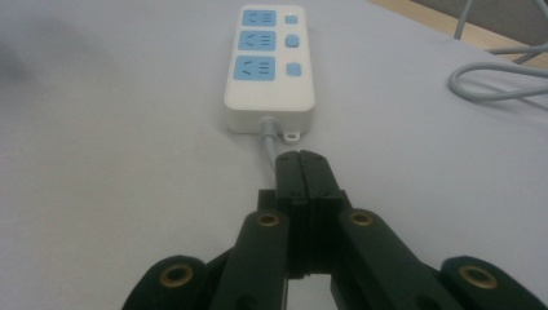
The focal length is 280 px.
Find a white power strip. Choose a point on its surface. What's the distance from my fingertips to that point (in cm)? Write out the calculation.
Where the fingertips would meet: pixel (295, 176), depth ≈ 11.2 cm
White power strip: pixel (269, 93), depth ≈ 22.2 cm
Forward = object depth - fingertip depth = 22.2 - 11.2 = 11.0 cm
Right of the fingertips ≈ -1.2 cm
Down from the fingertips ≈ -5.7 cm
Distance = sqrt(forward^2 + right^2 + down^2) = sqrt(11.0^2 + (-1.2)^2 + (-5.7)^2) = 12.4 cm
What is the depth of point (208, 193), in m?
0.200
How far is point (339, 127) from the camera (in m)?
0.241
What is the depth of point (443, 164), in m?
0.221
